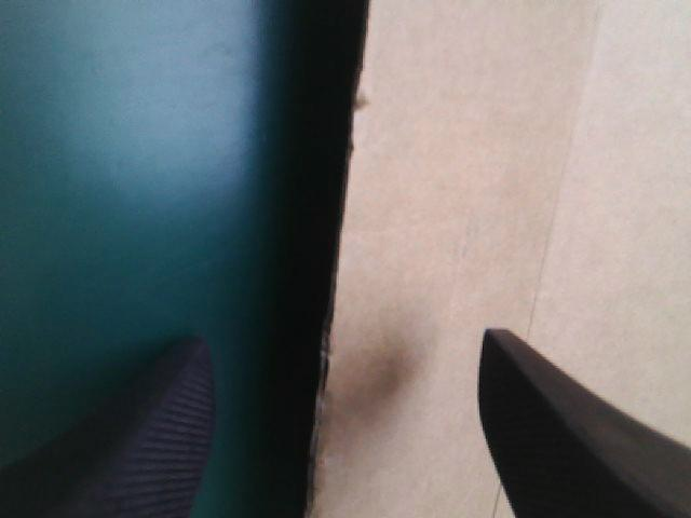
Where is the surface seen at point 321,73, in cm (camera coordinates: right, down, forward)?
(-0.5, -3.5, 11.9)

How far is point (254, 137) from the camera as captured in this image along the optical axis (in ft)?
0.379

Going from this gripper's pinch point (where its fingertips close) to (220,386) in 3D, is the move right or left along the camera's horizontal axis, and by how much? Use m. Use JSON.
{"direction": "left", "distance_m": 0.030}

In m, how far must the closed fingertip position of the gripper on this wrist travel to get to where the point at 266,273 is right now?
0.030

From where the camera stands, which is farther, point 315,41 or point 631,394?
point 631,394

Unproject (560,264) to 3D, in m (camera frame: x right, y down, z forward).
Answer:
(0.075, 0.011, 0.183)

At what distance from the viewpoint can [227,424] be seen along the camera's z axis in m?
0.132

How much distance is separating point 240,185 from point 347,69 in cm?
3.6

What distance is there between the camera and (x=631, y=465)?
0.068 m

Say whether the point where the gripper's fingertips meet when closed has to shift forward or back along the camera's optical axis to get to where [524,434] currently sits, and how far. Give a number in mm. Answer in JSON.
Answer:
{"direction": "back", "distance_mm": 25}

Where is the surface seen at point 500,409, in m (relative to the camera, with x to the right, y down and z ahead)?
(0.031, 0.035, 0.106)

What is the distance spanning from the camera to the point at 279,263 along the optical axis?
12.7 cm

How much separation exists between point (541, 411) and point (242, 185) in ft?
0.241

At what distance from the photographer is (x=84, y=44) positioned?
97 millimetres

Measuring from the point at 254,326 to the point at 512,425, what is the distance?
0.201 feet

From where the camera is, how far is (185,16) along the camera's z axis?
0.103 metres

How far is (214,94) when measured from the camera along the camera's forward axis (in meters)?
0.109

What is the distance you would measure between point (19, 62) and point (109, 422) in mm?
63

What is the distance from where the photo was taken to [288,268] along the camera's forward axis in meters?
0.128

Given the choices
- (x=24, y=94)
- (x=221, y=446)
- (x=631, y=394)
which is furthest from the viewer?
(x=631, y=394)

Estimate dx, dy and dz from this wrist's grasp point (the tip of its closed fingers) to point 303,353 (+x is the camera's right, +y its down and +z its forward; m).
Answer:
(-0.011, 0.000, 0.018)

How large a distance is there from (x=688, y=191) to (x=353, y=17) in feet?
0.538

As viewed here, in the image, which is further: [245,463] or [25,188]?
[245,463]

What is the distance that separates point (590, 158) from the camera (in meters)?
0.175

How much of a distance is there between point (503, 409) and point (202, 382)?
60mm

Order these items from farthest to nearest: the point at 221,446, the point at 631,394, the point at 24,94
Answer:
the point at 631,394 → the point at 221,446 → the point at 24,94
